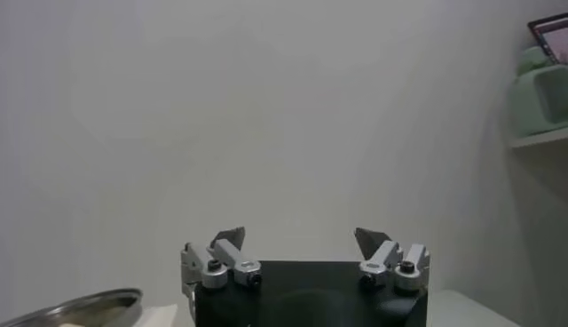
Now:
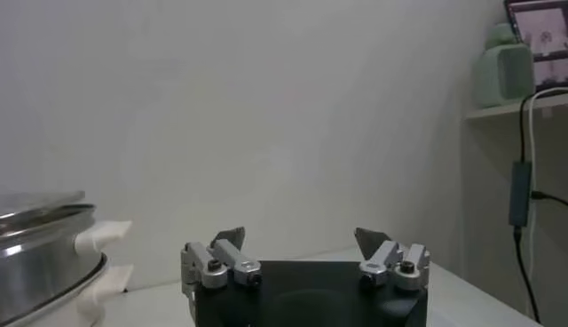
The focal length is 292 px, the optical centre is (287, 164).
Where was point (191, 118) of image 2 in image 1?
[225, 182]
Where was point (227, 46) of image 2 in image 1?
[254, 109]
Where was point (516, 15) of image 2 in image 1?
[545, 36]
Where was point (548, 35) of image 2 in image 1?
out of view
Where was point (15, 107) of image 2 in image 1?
[68, 190]
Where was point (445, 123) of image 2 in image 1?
[487, 155]
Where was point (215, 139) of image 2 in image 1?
[250, 200]
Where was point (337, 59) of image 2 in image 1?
[362, 106]
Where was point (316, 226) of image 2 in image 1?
hidden
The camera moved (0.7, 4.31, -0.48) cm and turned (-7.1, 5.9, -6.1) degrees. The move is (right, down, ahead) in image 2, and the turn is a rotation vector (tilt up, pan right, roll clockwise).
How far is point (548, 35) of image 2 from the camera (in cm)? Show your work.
Same point in image 1: out of view, so can't triangulate
Depth ≈ 75.2 cm
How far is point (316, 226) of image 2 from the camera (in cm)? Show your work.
Same point in image 1: hidden, so can't triangulate
Depth ≈ 69.7 cm
